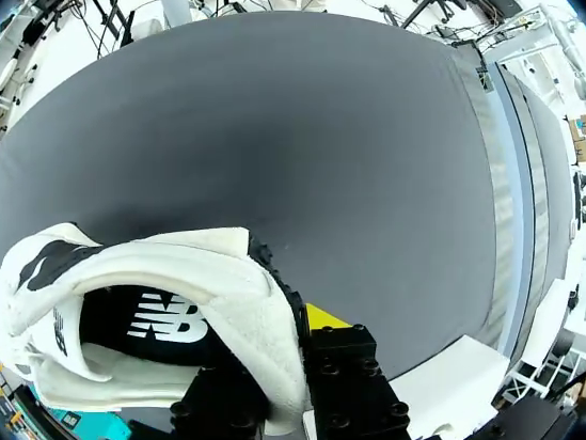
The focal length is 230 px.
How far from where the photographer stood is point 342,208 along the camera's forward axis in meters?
0.283

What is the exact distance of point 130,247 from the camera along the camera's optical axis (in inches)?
2.96

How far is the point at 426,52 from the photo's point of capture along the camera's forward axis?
315 mm

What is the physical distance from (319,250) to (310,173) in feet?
0.315

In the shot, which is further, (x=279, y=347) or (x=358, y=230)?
(x=358, y=230)

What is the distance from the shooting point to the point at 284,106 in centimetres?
26.8

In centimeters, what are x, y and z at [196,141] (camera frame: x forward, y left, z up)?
(25.0, 11.9, 9.7)

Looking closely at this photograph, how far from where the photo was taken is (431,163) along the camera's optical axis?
1.014 feet

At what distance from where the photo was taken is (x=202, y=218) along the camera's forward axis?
25.3cm

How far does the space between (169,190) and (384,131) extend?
305 millimetres

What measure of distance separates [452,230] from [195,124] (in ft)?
1.398

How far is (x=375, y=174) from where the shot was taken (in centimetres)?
29.0

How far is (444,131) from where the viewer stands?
31.6 cm

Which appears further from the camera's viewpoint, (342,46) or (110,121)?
(342,46)

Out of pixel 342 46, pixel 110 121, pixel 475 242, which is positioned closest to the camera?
pixel 110 121

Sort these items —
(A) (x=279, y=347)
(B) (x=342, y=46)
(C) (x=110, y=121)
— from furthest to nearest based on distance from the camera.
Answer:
(B) (x=342, y=46), (C) (x=110, y=121), (A) (x=279, y=347)

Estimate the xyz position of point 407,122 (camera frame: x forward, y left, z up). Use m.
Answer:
(0.301, -0.181, 0.154)

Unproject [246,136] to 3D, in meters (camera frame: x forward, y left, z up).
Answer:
(0.260, 0.058, 0.103)

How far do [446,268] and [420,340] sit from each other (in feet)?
0.445

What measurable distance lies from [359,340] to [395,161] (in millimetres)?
285

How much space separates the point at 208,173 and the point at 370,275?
0.818 ft

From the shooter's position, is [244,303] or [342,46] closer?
[244,303]

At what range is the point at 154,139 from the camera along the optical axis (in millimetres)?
239
